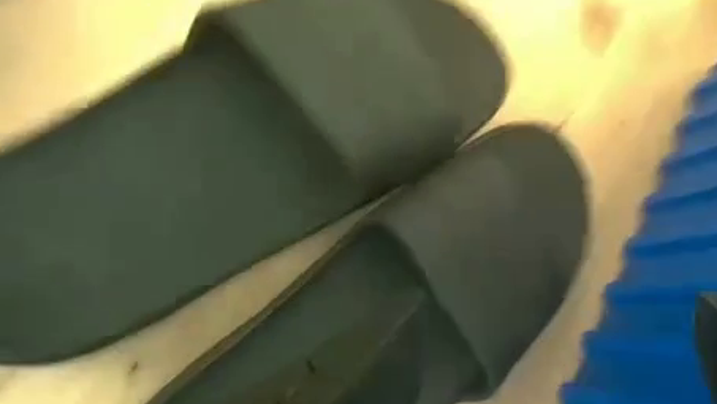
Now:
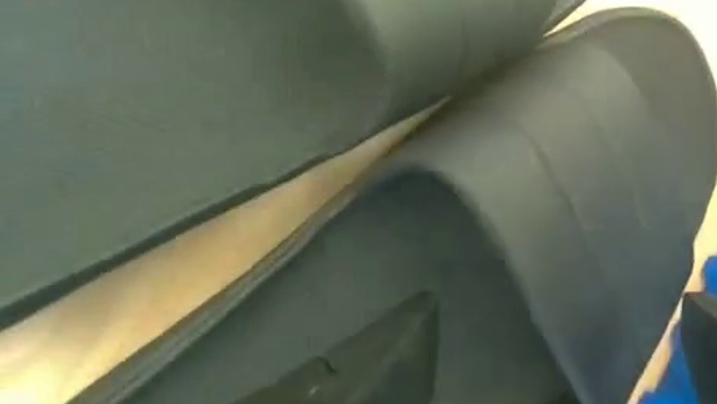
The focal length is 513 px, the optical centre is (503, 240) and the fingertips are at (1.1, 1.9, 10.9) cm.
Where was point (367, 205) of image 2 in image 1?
[349, 251]
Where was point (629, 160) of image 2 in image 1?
[512, 217]
